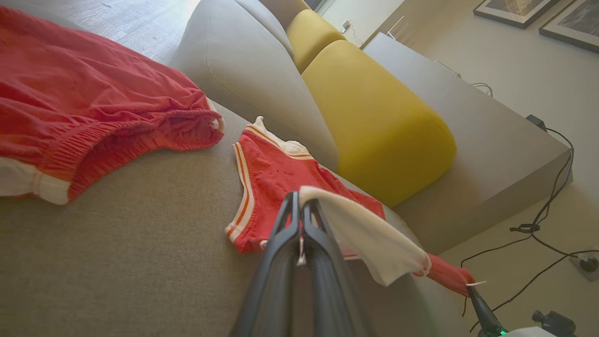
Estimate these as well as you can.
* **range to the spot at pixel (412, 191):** 0.910 meters
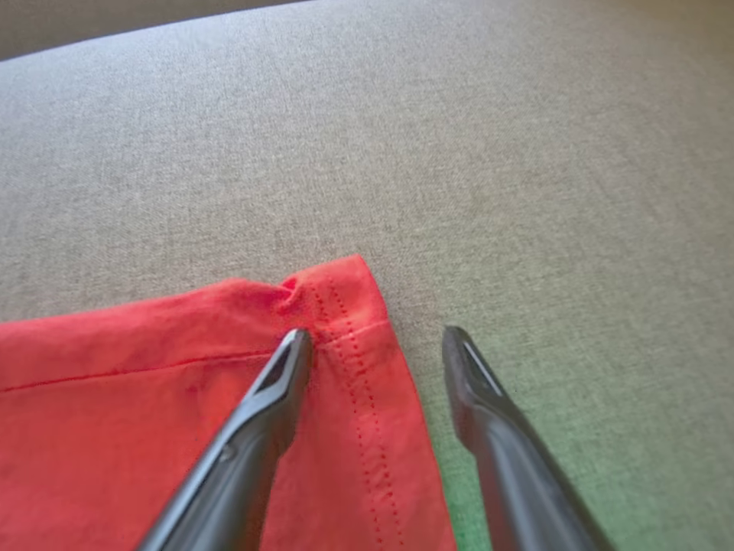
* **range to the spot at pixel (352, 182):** 0.136 meters
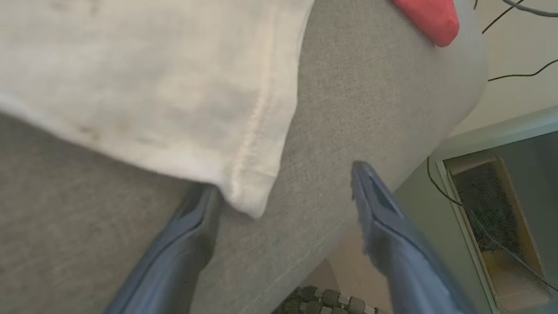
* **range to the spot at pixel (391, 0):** 0.216 meters
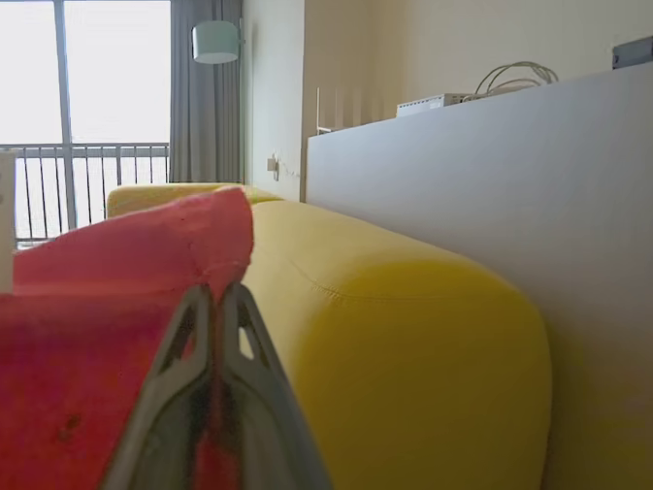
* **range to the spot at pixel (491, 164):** 0.767 meters
